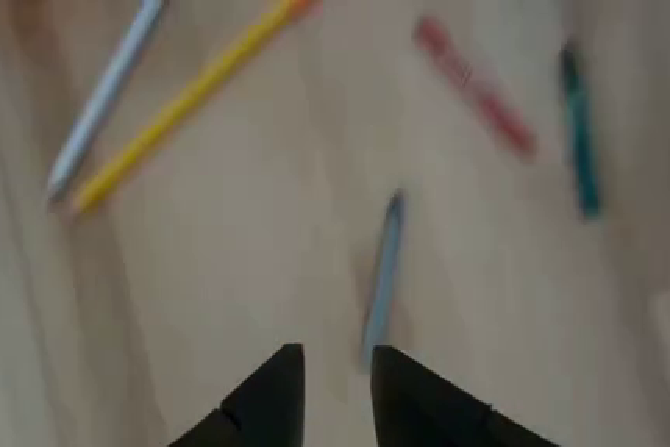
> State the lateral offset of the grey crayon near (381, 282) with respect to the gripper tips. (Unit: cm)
2.9 centimetres to the right to line up with the grey crayon near (381, 282).
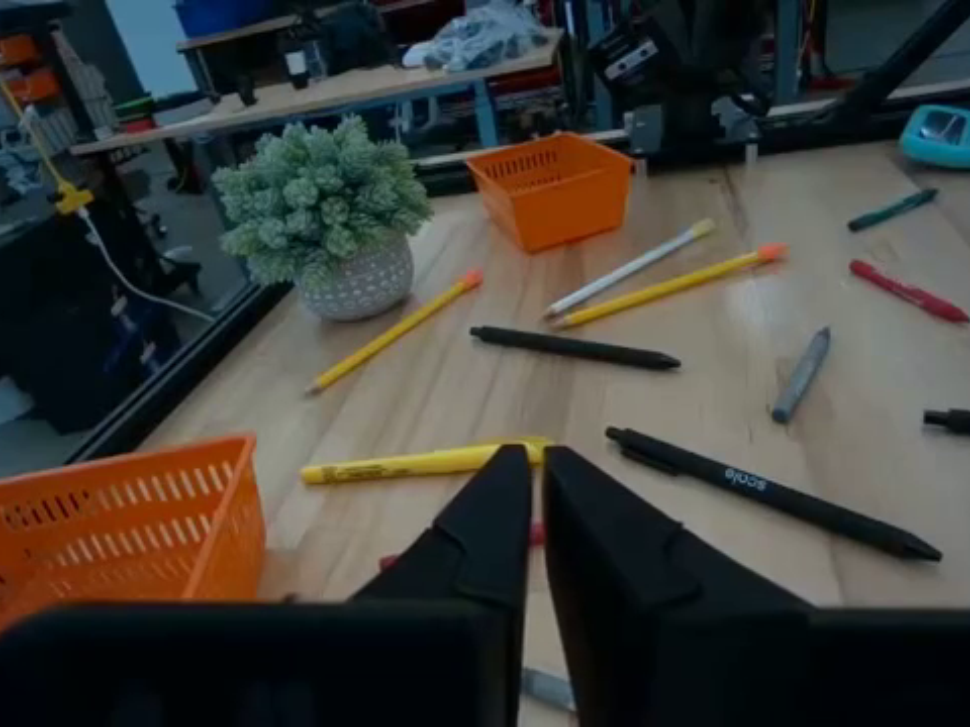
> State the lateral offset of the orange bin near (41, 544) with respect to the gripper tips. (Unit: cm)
22.4 centimetres to the left to line up with the orange bin near (41, 544).
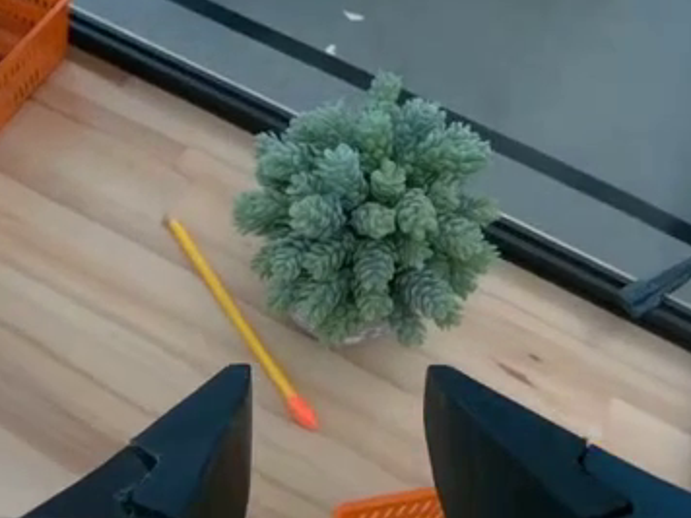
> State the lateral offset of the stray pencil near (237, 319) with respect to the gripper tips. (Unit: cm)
4.2 centimetres to the left to line up with the stray pencil near (237, 319).
